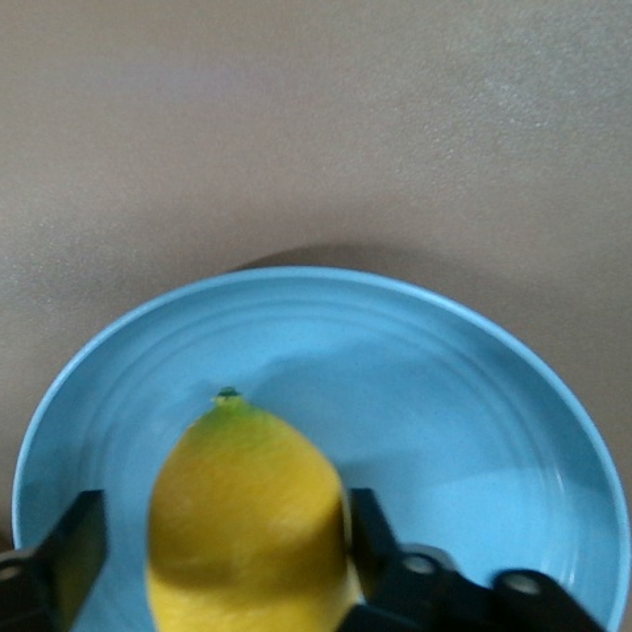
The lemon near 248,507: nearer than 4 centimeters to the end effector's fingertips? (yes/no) Yes
